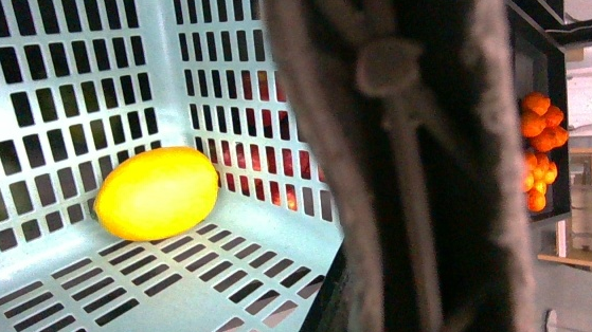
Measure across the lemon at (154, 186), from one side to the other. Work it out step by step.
True span ≈ 6.6 cm
Edge pixels: (145, 152), (168, 237)
Span in the image = √((168 - 145)² + (237 - 152)²) = 88 px
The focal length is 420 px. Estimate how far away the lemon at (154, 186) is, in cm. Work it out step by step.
Distance = focal length · true span / span in the image = 420 · 6.6 / 88 = 31.5 cm
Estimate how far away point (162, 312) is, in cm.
25.5
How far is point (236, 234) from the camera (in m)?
0.32
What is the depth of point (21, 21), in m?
0.26
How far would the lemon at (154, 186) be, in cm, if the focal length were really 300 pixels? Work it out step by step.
Distance = focal length · true span / span in the image = 300 · 6.6 / 88 = 22.5 cm
